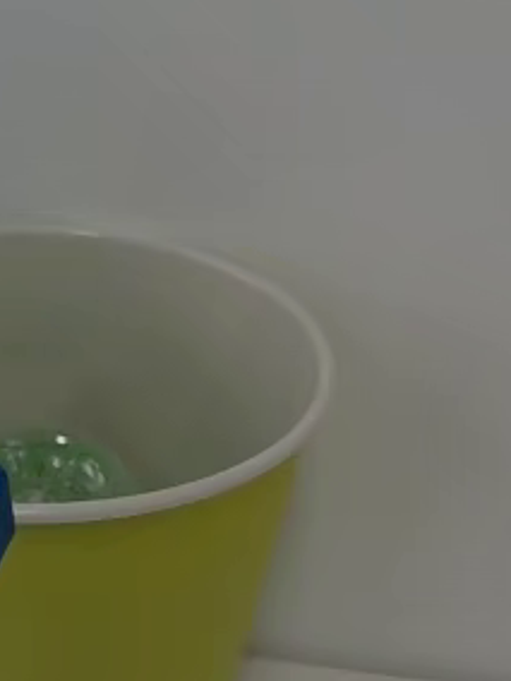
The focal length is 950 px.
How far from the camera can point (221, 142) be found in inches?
16.35

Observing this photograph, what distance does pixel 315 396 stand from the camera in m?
0.343

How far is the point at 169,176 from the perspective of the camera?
42.6 centimetres

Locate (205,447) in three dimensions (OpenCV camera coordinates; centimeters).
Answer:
(-2.2, 4.7, 44.8)

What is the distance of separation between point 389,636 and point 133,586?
0.276m

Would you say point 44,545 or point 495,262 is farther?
point 495,262

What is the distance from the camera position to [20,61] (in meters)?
0.410

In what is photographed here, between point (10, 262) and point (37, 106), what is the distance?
0.230ft

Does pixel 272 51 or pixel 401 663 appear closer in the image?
pixel 272 51

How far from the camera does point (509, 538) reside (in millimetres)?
495

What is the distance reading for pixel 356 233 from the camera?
0.427 metres

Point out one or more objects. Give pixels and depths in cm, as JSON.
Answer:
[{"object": "light green bin", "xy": [44, 468], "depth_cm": 46.2}]

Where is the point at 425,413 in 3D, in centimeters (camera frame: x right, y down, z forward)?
(8.4, 3.5, 46.7)

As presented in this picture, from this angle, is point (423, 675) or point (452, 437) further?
point (423, 675)

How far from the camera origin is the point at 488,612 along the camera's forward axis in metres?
0.520

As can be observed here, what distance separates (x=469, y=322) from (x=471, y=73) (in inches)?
4.69

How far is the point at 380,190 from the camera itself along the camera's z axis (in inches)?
16.37

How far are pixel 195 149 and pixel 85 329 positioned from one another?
0.323 feet
